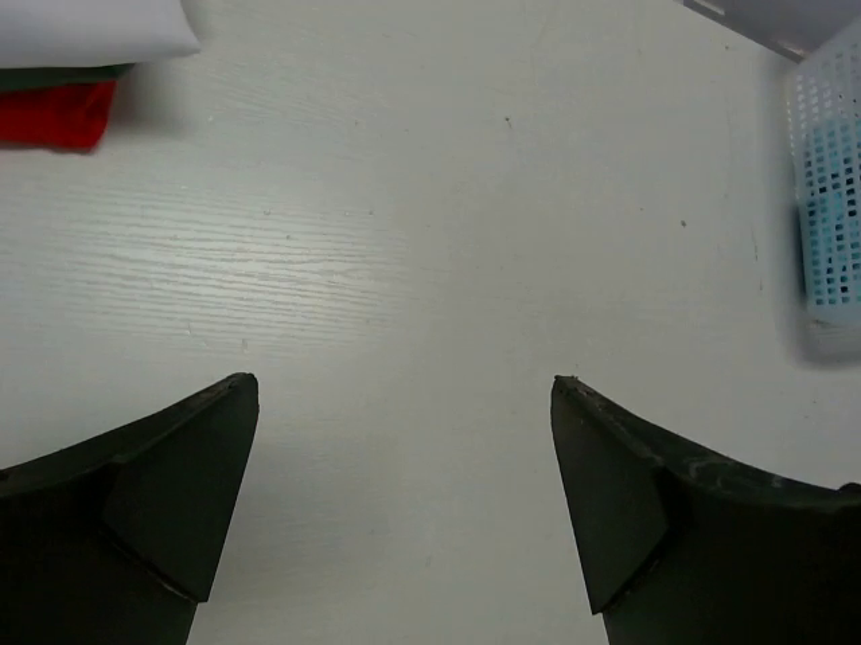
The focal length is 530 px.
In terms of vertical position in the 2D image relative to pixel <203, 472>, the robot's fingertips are further up.
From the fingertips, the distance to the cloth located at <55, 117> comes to 9.9 in.
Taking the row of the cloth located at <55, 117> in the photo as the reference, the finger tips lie below it.
